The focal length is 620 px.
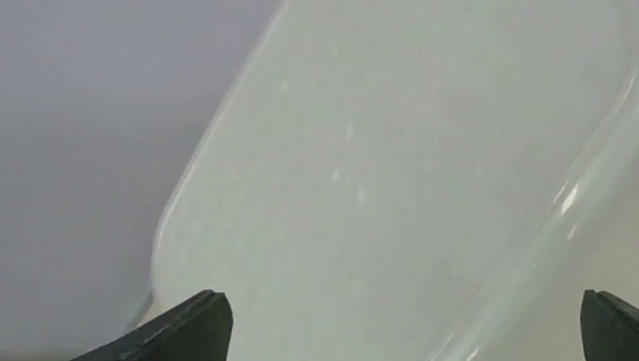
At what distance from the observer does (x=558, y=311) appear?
0.246 meters

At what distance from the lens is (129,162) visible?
0.562 metres

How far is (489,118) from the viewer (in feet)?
0.827

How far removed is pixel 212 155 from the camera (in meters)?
0.368

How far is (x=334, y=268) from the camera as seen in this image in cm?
29.2

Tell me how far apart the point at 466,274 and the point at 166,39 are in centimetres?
34.7

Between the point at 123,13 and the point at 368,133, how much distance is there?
0.866 feet

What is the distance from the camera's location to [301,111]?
32.8 cm

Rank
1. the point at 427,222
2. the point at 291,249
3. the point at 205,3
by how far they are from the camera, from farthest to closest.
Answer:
the point at 205,3 → the point at 291,249 → the point at 427,222

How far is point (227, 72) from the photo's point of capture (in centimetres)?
55.0

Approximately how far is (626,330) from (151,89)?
0.469 meters

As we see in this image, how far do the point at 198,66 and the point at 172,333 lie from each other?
0.440m

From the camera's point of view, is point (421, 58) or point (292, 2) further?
point (292, 2)

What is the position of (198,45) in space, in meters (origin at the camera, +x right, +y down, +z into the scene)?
(-0.094, -0.107, 0.520)

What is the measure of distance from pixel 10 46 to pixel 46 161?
0.333 feet

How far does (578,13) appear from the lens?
0.236 meters

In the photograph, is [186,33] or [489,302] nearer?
[489,302]

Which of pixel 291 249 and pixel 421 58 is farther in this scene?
pixel 291 249

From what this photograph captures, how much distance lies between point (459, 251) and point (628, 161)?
2.93 inches

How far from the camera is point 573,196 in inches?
8.73

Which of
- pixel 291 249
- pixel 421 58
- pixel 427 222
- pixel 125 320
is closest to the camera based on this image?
pixel 427 222

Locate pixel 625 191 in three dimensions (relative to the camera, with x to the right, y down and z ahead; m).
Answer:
(0.115, 0.004, 0.221)

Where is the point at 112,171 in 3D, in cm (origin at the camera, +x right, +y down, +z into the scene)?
(-17.5, -0.7, 56.1)
